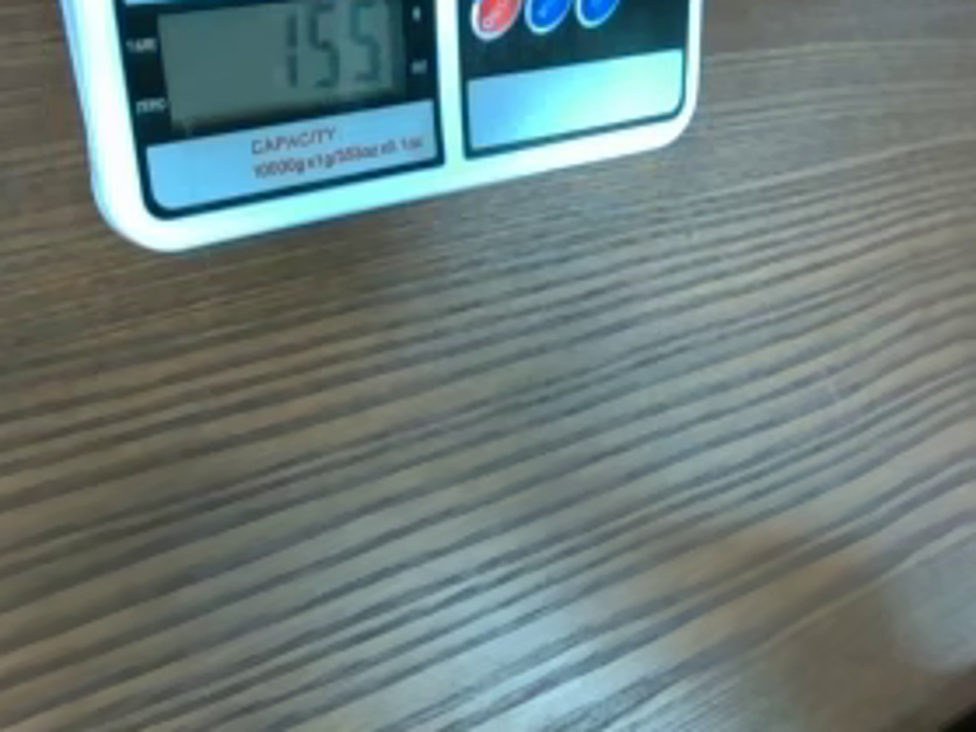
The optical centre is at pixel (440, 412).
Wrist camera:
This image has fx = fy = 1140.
1. Hey, could you tell me where the display sits relative to the gripper camera? Give me x, y, z in centimetres, with the axes defined as x right, y down, z forward.
(-3.2, -6.6, 21.2)
